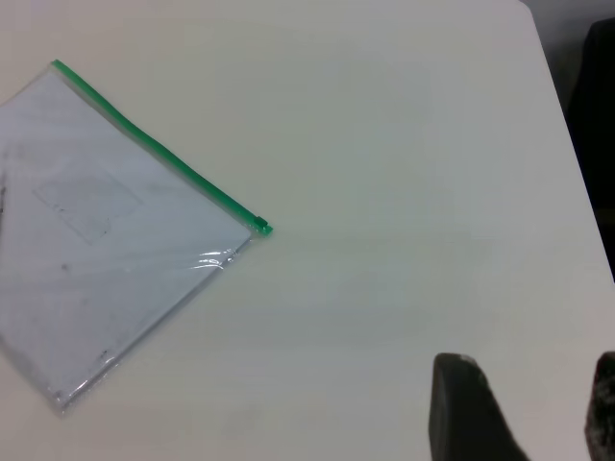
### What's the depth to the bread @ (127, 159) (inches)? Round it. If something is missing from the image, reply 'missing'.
missing

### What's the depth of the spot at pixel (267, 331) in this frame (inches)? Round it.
The spot at pixel (267, 331) sits about 20 inches away.

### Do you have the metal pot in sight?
no

